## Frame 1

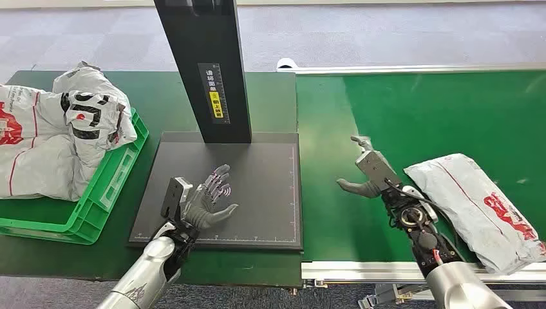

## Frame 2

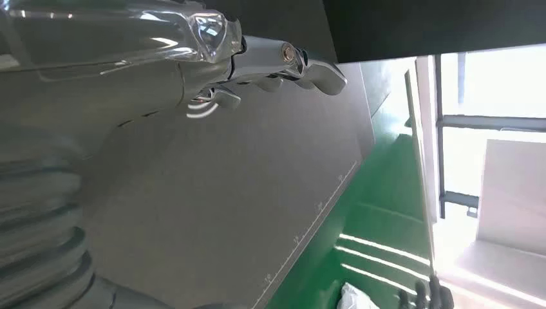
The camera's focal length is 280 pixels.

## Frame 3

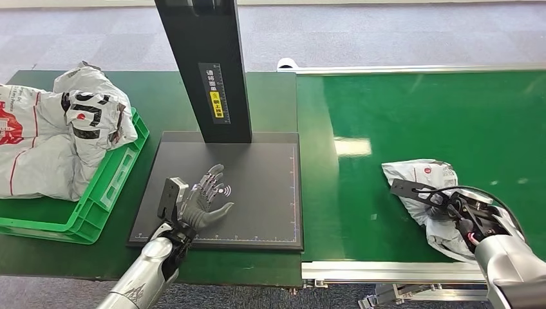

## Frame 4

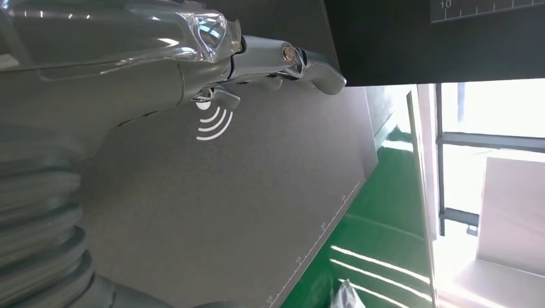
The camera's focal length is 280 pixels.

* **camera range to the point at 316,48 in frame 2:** 303 mm
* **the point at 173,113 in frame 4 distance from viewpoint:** 180 mm
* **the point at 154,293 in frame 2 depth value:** 192 mm
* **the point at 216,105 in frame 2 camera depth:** 213 mm
